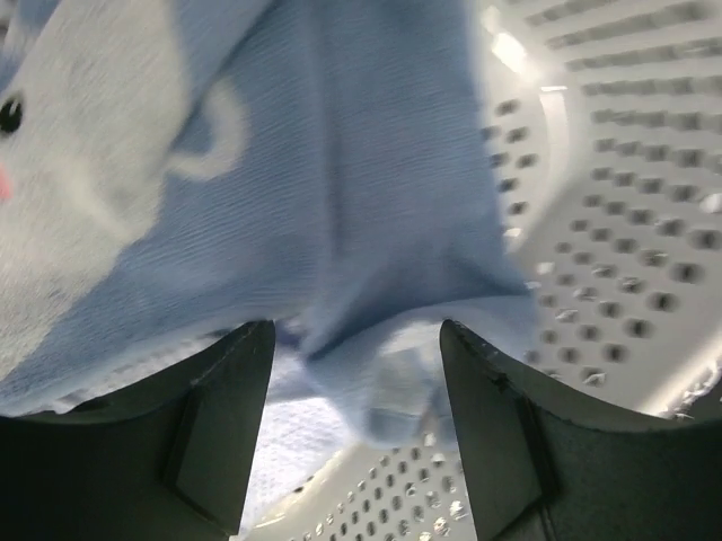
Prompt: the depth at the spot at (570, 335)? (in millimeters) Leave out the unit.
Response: 170

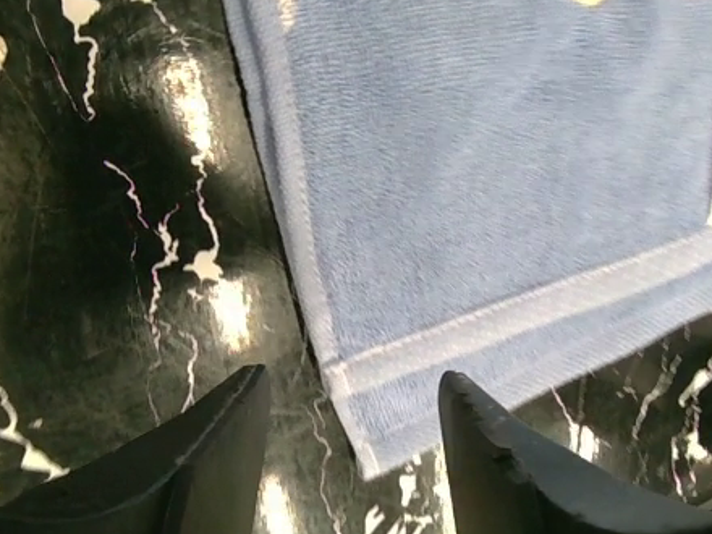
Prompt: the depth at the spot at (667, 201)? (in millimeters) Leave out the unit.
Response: 238

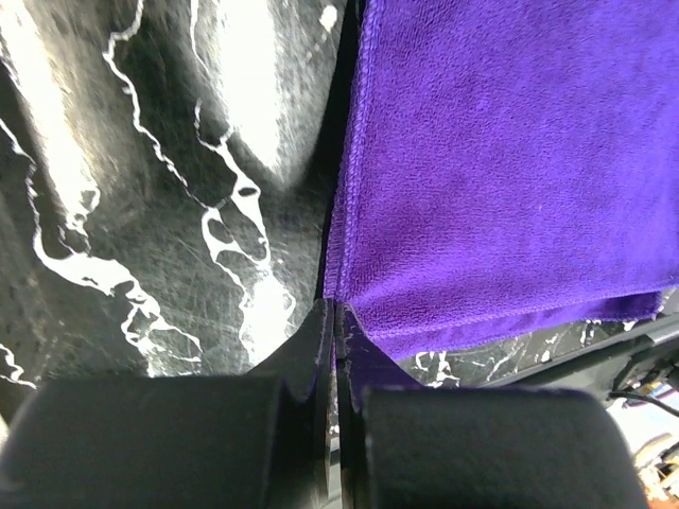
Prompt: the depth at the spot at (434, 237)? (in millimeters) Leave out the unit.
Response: 181

